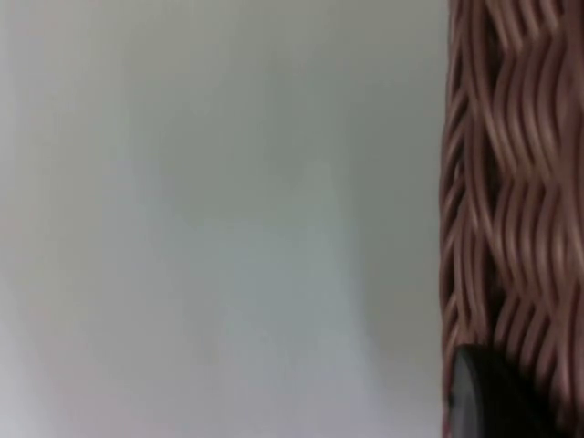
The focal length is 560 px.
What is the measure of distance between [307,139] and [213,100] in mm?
42

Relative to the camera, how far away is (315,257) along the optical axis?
239 mm

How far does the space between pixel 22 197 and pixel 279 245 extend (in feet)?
0.318

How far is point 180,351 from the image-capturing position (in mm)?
219

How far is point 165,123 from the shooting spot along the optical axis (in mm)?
212

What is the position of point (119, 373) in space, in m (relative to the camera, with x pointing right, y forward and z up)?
(-0.065, 0.210, -0.054)

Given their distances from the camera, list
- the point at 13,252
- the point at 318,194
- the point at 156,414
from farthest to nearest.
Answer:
the point at 318,194
the point at 156,414
the point at 13,252

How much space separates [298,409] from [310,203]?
3.47 inches

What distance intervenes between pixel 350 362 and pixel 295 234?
0.211 ft

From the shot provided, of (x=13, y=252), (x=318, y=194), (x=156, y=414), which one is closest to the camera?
(x=13, y=252)

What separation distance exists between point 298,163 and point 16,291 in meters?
0.116

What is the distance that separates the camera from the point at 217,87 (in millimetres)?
220

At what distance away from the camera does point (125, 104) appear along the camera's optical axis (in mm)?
206

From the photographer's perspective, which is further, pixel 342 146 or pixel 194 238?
pixel 342 146

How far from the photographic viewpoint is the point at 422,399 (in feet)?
0.875

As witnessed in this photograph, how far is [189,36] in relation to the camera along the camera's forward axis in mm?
214

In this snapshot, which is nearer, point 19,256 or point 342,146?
point 19,256

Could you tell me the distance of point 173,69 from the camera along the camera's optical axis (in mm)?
212

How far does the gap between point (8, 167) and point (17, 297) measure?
0.146 feet

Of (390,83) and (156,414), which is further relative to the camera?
(390,83)

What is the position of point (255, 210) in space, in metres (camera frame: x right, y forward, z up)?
(-0.016, 0.228, 0.008)

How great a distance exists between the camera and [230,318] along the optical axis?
0.226 m

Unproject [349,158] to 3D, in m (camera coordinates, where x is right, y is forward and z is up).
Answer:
(0.023, 0.243, 0.031)
